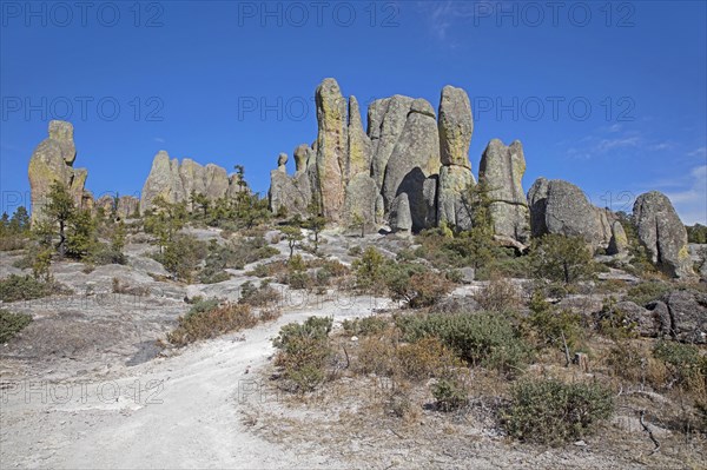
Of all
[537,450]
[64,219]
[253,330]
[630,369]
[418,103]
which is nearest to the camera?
[537,450]

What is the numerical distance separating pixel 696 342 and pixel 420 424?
7025mm

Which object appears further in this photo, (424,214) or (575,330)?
(424,214)

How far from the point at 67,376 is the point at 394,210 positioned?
1155 inches

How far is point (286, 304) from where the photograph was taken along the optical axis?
50.4ft

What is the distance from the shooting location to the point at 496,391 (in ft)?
21.4

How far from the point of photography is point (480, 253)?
24.1 meters

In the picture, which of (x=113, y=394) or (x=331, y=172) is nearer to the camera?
(x=113, y=394)

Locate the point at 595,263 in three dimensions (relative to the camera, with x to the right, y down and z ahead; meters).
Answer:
(12.23, 1.43, 22.30)

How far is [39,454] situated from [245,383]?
3.10m

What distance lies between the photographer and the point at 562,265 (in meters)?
18.8

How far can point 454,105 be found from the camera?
33.4 m

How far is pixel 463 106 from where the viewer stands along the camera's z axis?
33.8 metres

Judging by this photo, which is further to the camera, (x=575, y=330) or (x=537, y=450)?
(x=575, y=330)

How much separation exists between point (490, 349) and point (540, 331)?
1.70m

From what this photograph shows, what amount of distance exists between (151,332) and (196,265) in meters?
14.3

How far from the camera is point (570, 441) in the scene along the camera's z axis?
4996 millimetres

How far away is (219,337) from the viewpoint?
36.8 ft

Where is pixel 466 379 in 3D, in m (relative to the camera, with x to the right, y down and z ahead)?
(1.80, 2.32, 7.08)

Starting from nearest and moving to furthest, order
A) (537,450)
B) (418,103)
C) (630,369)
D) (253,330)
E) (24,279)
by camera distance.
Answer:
(537,450) → (630,369) → (253,330) → (24,279) → (418,103)

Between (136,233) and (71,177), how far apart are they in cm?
654

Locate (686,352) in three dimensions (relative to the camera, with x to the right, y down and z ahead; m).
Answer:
(5.31, 1.88, 7.04)

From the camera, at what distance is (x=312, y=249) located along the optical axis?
28.1 metres
